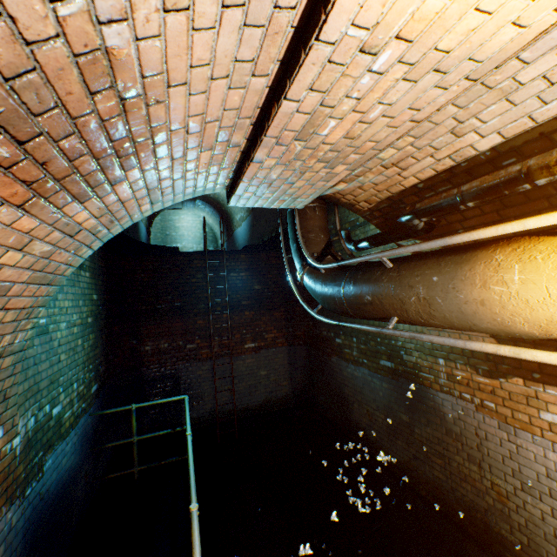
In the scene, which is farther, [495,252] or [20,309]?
[20,309]

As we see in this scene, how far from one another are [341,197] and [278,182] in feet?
2.93

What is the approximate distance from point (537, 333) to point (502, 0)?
1.19 m

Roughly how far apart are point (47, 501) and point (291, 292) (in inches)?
227

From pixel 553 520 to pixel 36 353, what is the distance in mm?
5265

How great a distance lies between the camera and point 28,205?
3.97 ft

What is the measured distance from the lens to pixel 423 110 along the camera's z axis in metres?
1.44

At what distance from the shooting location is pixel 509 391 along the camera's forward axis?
2879 mm

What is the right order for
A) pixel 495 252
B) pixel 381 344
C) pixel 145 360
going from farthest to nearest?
pixel 145 360 > pixel 381 344 > pixel 495 252

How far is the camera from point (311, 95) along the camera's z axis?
4.13 feet

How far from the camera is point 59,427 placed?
322 centimetres

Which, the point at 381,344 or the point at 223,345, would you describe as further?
the point at 223,345

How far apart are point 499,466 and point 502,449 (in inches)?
8.5

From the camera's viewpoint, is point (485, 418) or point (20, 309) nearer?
point (20, 309)

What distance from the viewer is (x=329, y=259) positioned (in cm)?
287

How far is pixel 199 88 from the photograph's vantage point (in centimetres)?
119

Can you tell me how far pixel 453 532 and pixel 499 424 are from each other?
1715 millimetres

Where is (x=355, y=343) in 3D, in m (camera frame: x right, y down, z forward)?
(1.51, 1.27, 5.46)

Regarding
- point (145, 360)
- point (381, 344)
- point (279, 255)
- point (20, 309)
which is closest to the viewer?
point (20, 309)

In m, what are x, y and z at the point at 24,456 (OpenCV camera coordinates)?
(-2.23, 1.56, 2.45)

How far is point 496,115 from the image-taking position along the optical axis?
1.54 meters

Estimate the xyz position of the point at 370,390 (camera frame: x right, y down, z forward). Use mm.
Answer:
(1683, 2050, 5105)

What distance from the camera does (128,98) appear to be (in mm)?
1056
